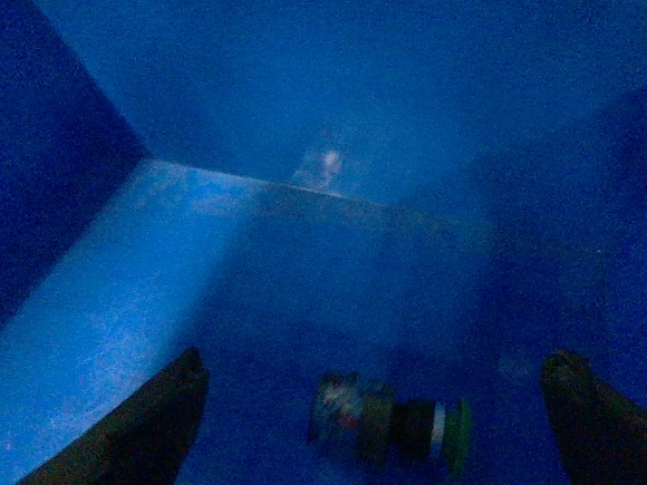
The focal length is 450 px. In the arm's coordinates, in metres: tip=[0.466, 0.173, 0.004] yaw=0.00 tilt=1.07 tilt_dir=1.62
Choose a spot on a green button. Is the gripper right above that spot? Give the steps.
Green button: pixel (396, 423)
Going straight down, the gripper lands at: (381, 450)
Error right in the image ~ 0.008 m
Error up in the image ~ 0.014 m
Image right, in the arm's axes = (cos(yaw), sin(yaw)) = (cos(0.00), sin(0.00)) = (1.000, 0.000)
Image up, in the arm's axes = (-sin(yaw), cos(yaw)) = (0.000, 1.000)
Move = error right * image right + error up * image up = 0.008 * (1.000, 0.000) + 0.014 * (0.000, 1.000) = (0.008, 0.014) m
Goal = tip + move = (0.466, 0.173) + (0.008, 0.014) = (0.474, 0.187) m
Length of the move = sqrt(0.008**2 + 0.014**2) = 0.016 m
Lined up (within 0.02 m)? 0.016 < 0.02, so yes
